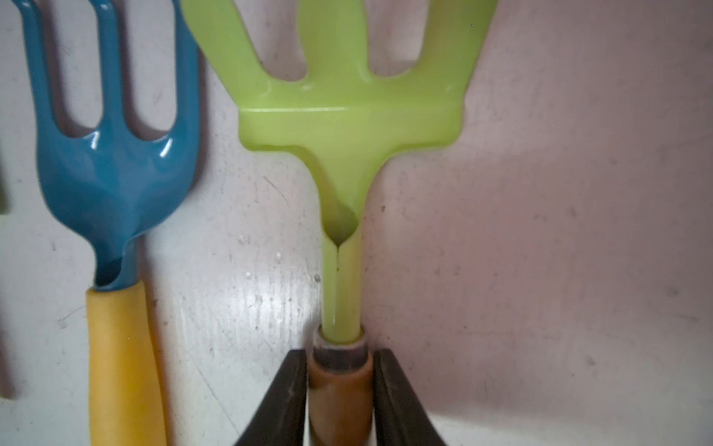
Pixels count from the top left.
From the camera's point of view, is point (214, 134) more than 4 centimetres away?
yes
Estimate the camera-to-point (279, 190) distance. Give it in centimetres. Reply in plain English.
Roughly 9.0 centimetres from the viewpoint.
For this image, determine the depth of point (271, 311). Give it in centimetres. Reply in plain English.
Approximately 9.9 centimetres.
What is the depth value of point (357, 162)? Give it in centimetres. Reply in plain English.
The depth is 7.9 centimetres.
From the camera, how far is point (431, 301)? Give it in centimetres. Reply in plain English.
It's roughly 9.2 centimetres from the lens.
